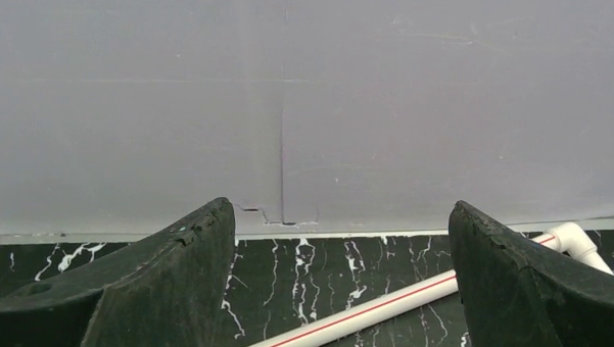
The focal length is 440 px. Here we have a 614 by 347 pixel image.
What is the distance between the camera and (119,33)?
37.2 cm

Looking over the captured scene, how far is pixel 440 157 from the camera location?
0.496 metres

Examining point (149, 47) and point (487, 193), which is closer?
point (149, 47)

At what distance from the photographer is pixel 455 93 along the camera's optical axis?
0.424m

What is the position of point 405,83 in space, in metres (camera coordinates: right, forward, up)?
(0.094, 0.414, 0.087)

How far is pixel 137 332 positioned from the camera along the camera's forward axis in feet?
0.277

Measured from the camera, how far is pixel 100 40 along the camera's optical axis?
37.6 cm

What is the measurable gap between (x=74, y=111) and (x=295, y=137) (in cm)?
21.2

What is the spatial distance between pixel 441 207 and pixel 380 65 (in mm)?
246

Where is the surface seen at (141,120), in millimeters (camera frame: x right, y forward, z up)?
(-160, 446, 52)

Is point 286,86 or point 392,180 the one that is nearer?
point 286,86

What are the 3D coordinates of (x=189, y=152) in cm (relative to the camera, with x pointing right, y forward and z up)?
(-12.3, 48.1, 2.3)

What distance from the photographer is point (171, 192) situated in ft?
1.739

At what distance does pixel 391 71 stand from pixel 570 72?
0.180 m

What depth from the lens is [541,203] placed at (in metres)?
0.572

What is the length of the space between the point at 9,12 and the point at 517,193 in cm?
56.0

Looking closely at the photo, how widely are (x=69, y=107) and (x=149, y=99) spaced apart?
0.076 meters

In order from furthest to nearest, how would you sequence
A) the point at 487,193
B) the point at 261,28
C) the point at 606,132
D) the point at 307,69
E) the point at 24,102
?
the point at 487,193 > the point at 606,132 > the point at 24,102 > the point at 307,69 > the point at 261,28

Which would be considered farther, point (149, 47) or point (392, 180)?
point (392, 180)

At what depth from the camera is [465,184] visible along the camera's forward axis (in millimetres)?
533

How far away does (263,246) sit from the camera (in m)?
0.567

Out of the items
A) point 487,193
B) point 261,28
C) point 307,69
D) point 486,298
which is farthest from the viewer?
point 487,193

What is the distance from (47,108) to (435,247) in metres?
0.459
